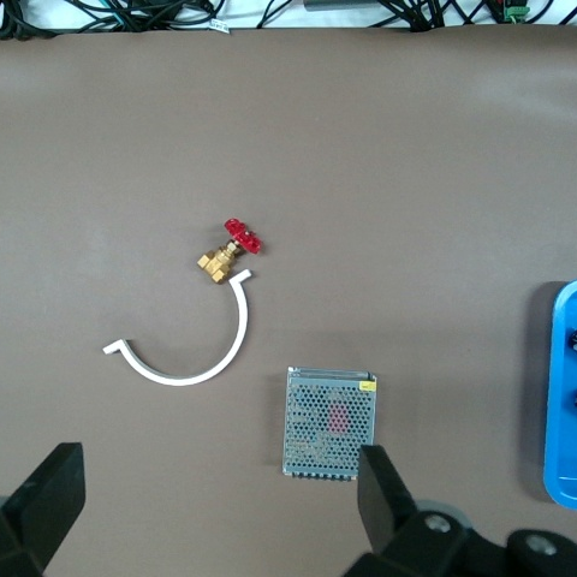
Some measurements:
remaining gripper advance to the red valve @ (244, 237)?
0.380m
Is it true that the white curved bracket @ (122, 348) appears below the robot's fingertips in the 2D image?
No
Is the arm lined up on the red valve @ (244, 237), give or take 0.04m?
No
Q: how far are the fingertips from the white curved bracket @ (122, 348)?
0.416m
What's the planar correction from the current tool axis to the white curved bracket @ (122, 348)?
0.143m to the left, 0.037m down
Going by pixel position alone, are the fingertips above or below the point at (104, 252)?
Below
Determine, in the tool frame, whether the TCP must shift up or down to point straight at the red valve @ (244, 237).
Up
